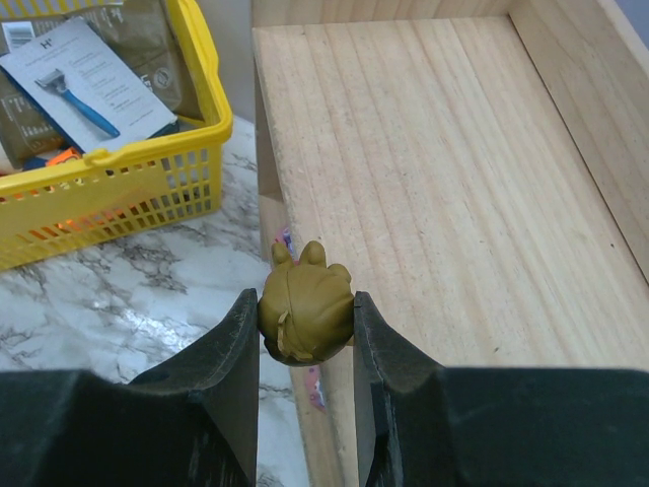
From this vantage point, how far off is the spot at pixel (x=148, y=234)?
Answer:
~63.6 centimetres.
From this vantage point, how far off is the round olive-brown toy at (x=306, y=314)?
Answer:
~12.8 centimetres.
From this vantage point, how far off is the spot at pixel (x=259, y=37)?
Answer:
~25.0 centimetres.
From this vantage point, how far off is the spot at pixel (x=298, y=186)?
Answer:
~21.2 centimetres.
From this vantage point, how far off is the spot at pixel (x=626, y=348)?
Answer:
~19.9 centimetres.
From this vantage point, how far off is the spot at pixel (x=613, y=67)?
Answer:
~21.9 centimetres.
